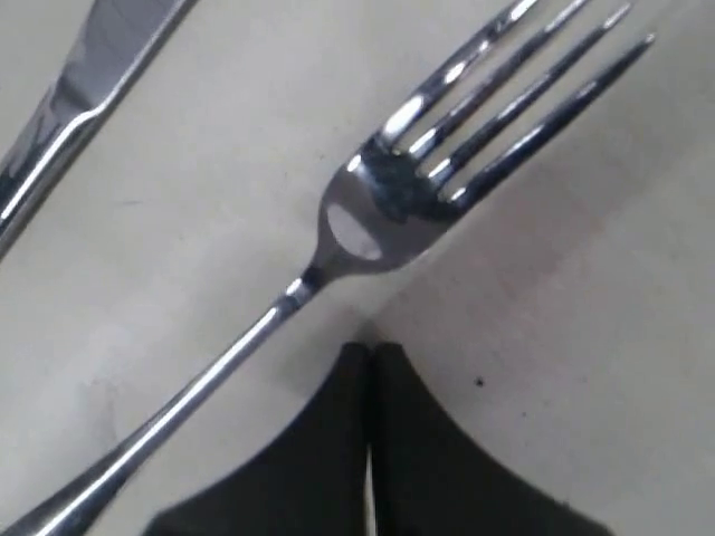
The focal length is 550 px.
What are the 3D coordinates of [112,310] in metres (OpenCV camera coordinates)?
(-0.057, 0.015, 0.129)

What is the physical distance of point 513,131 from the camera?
0.110 meters

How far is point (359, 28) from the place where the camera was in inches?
4.33

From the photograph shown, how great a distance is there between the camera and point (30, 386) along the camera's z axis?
0.445 feet

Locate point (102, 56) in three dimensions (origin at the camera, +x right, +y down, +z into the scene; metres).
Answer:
(-0.053, -0.040, 0.116)

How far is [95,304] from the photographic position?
0.422 ft

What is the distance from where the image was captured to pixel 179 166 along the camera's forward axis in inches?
4.71

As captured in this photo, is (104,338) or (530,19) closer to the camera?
(530,19)

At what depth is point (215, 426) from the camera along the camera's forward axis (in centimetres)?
13.2

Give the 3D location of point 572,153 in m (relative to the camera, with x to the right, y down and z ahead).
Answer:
(0.043, -0.019, 0.110)

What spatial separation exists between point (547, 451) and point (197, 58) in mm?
114

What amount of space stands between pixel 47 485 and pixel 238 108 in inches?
4.25

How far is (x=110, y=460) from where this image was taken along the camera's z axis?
13.8 cm

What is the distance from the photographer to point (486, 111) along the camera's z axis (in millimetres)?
110

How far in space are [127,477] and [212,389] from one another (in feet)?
0.112

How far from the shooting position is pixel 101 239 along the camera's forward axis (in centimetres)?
12.5

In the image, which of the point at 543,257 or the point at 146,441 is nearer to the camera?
the point at 543,257

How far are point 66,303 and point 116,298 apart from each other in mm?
12

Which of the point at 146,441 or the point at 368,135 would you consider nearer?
the point at 368,135

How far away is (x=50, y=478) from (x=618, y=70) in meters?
0.161
